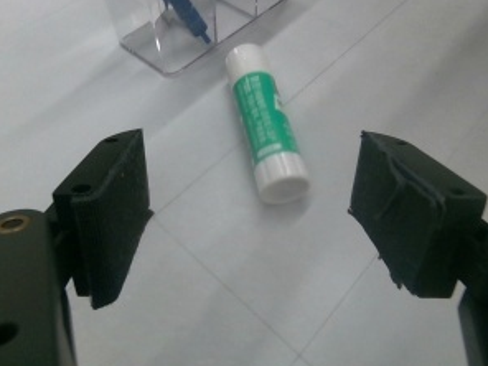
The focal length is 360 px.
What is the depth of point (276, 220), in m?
0.178
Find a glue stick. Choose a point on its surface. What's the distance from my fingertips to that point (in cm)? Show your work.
Where the fingertips would meet: at (243, 175), depth: about 10.8 cm
Glue stick: at (266, 126), depth: about 17.8 cm
Forward = object depth - fingertip depth = 17.8 - 10.8 = 7.0 cm
Right of the fingertips: about 1.4 cm
Down from the fingertips: about -2.8 cm
Straight-line distance = sqrt(forward^2 + right^2 + down^2) = sqrt(7.0^2 + 1.4^2 + (-2.8)^2) = 7.7 cm
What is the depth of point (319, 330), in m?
0.150
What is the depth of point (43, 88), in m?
0.233
